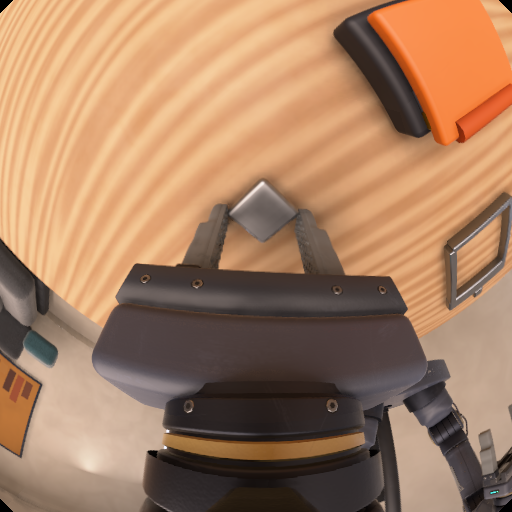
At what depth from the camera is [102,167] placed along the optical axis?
13.1 cm

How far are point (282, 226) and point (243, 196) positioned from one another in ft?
0.12

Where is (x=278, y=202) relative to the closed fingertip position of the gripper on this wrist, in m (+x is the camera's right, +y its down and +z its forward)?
(0.011, -0.008, -0.016)

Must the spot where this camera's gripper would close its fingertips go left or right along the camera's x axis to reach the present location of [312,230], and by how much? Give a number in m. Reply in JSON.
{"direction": "right", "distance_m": 0.031}

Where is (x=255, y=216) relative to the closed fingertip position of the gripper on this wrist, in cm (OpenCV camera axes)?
(-0.5, 0.1, -0.9)

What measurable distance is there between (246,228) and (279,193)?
3.6 cm

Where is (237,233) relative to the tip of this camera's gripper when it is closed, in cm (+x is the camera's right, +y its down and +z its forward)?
(-2.0, 1.2, 1.0)

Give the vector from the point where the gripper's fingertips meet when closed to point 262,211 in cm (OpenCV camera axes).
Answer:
(0.0, -0.2, -1.2)

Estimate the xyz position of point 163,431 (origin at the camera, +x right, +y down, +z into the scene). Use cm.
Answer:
(-135.7, 257.5, 215.4)

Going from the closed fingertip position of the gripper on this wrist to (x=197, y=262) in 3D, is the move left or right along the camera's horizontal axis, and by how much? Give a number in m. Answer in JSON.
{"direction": "left", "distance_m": 0.033}

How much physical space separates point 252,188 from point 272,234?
4.0 cm

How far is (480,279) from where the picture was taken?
0.19m

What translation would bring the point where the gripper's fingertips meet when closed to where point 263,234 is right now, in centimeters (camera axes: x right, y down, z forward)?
(0.1, 1.3, 0.0)

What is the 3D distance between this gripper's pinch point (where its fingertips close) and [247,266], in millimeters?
52

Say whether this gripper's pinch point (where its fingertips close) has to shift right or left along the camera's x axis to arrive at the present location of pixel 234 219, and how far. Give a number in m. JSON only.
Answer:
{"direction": "left", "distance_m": 0.021}

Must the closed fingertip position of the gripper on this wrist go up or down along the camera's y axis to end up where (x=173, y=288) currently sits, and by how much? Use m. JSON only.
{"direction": "down", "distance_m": 0.041}

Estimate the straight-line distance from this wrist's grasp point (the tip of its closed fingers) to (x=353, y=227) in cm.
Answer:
7.7

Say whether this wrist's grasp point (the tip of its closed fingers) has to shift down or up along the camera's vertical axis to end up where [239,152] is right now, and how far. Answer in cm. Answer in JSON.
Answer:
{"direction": "up", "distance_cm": 4.0}

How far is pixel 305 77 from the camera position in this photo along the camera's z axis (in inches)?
3.82

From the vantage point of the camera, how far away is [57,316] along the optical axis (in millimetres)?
1854
